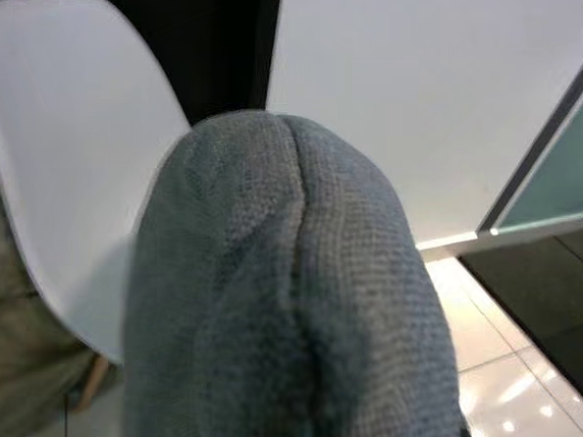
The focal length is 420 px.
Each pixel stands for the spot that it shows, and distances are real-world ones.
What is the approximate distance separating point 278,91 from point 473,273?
39.48 inches

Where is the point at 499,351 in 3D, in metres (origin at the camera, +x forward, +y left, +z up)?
(1.181, -0.582, -0.374)

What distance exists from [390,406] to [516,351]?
131.8 centimetres

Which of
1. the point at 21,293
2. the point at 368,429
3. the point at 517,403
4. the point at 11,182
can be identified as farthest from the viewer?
the point at 517,403

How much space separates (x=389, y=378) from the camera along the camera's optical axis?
0.075 m

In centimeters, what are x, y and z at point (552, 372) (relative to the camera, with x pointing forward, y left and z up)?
(115.7, -71.6, -42.2)

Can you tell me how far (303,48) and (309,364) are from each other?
686 mm

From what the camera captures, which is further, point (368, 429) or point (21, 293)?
point (21, 293)

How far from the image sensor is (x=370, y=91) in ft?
2.636

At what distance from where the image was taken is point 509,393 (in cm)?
107.8

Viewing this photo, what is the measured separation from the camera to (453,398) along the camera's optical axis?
81 millimetres

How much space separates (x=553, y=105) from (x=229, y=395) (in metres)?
1.267

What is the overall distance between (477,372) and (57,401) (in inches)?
38.68

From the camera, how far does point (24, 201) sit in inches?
17.95

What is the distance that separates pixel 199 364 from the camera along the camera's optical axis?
82mm

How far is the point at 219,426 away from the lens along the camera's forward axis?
7.4cm

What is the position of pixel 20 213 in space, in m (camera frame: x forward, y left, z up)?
(0.449, 0.290, 0.005)

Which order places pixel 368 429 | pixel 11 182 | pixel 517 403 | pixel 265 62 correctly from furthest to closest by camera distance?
pixel 517 403
pixel 265 62
pixel 11 182
pixel 368 429

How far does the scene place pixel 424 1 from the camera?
2.354 feet

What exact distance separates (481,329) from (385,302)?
130.7cm

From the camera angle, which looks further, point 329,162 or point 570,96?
point 570,96

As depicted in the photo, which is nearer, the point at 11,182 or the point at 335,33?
the point at 11,182

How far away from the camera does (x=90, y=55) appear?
537mm
